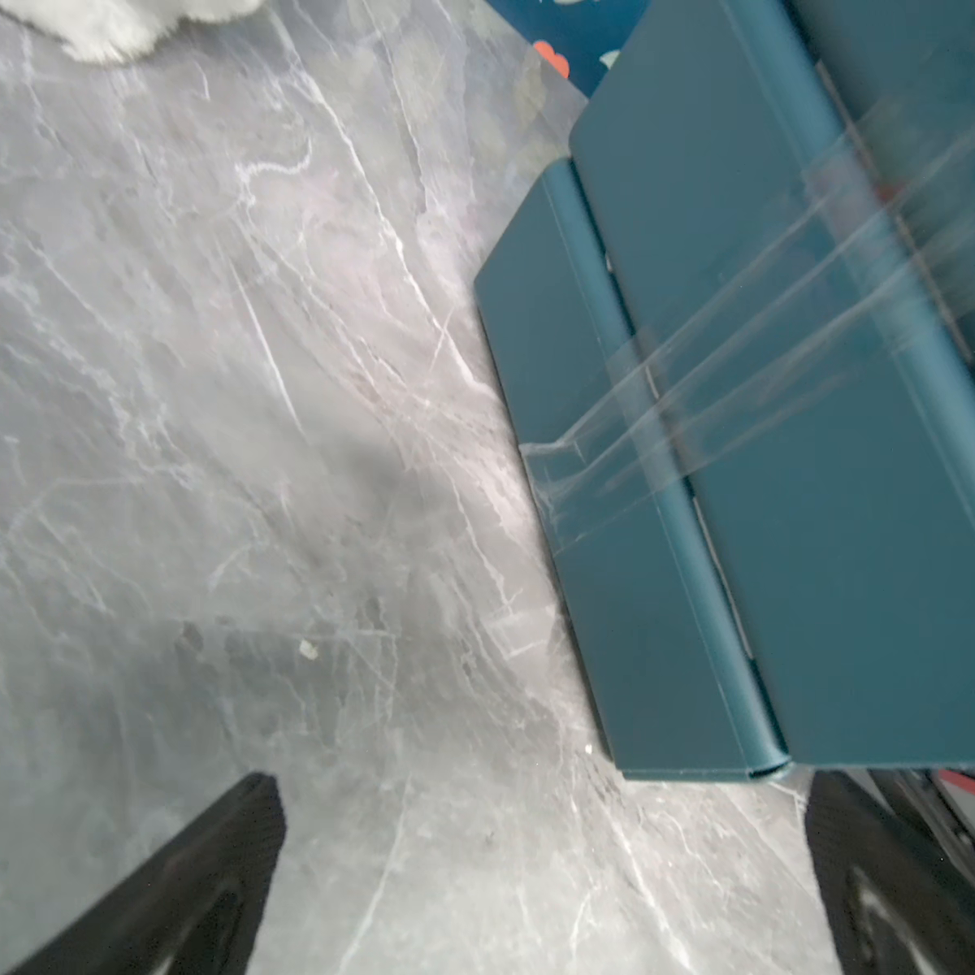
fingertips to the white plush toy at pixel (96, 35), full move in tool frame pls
It's 16 cm left, 14 cm up and 17 cm forward.
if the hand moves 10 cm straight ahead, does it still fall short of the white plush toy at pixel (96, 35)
yes
